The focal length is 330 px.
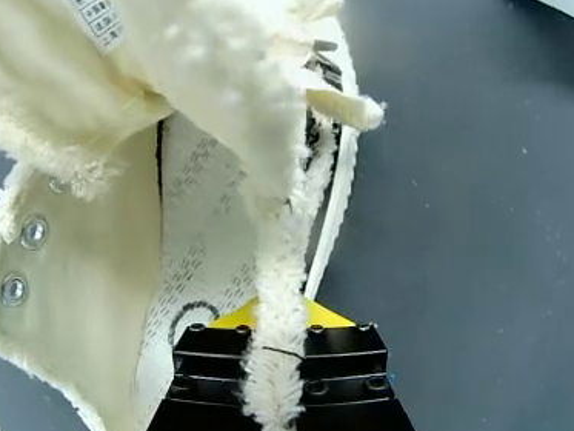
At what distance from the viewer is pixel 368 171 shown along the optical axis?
0.506ft

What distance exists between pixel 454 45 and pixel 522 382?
0.221 m

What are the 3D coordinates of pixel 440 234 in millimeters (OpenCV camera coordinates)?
(79, 11, 154)

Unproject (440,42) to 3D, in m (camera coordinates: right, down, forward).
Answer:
(0.091, -0.098, 0.155)

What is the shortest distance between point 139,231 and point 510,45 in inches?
9.53

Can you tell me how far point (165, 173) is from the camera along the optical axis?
0.143 metres

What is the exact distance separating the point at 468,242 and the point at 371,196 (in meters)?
0.061

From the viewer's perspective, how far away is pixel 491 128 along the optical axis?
15.5cm

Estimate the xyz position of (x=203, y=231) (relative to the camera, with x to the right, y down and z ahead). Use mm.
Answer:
(-38, 8, 144)

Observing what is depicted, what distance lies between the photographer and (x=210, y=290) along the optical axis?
0.469ft

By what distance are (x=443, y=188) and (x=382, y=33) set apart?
0.301 feet

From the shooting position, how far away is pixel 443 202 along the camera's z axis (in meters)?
0.154

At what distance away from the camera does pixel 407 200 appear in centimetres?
15.4

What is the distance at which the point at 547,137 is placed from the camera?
15.4 centimetres

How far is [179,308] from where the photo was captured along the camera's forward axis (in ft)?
0.465

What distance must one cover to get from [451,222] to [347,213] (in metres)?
0.057

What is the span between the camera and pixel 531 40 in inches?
6.09
